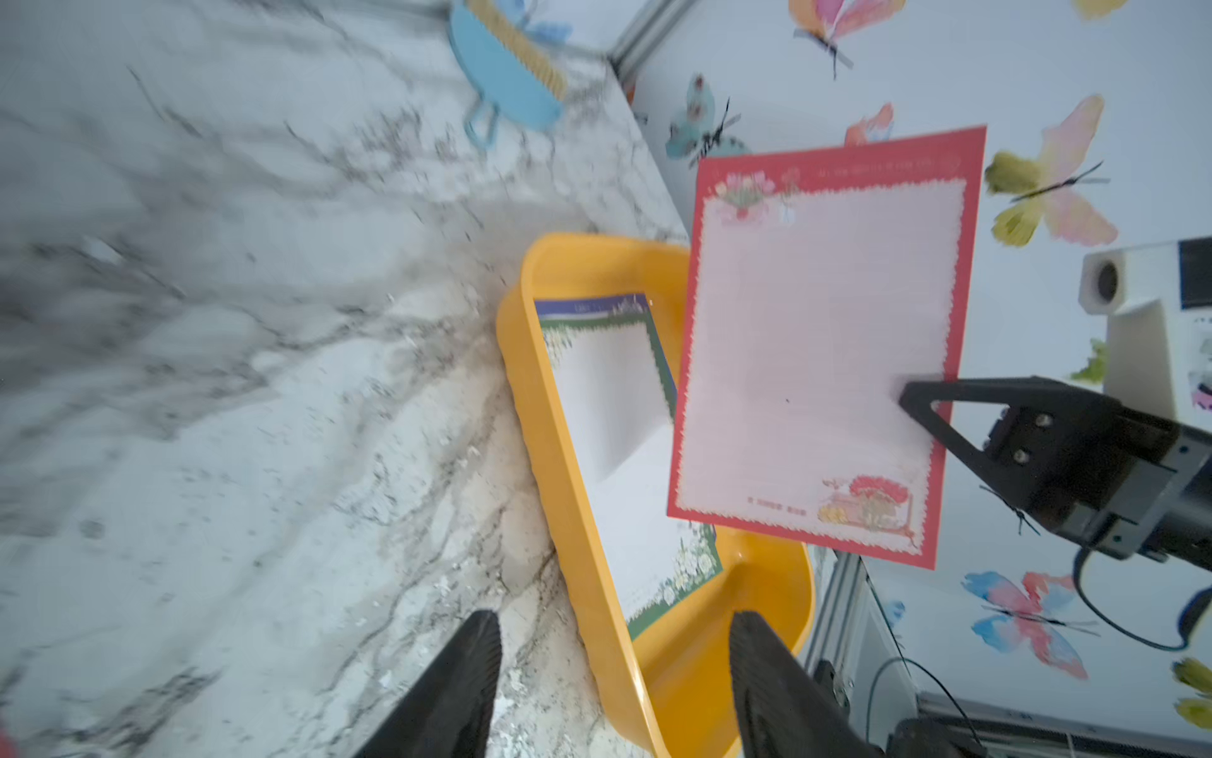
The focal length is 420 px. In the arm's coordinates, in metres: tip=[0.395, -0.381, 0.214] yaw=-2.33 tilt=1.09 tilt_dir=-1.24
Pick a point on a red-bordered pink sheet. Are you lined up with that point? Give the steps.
Red-bordered pink sheet: at (819, 342)
Where the gripper would land if lowered vertically: (368, 610)
Error right in the image ≈ 0.175 m
Error up in the image ≈ 0.140 m
Image right, in the arm's axes = (cos(yaw), sin(yaw)) = (cos(-2.33), sin(-2.33)) = (-0.688, -0.725)
Image up, in the arm's axes = (-sin(yaw), cos(yaw)) = (0.725, -0.688)
Move = error right * image right + error up * image up = 0.175 * (-0.688, -0.725) + 0.140 * (0.725, -0.688) = (-0.019, -0.223) m
Goal = tip + move = (0.395, -0.381) + (-0.019, -0.223) = (0.376, -0.604) m
Distance to move = sqrt((-0.019)^2 + (-0.223)^2) = 0.224 m
Lined up (within 0.02 m)? 0.224 >= 0.02, so no
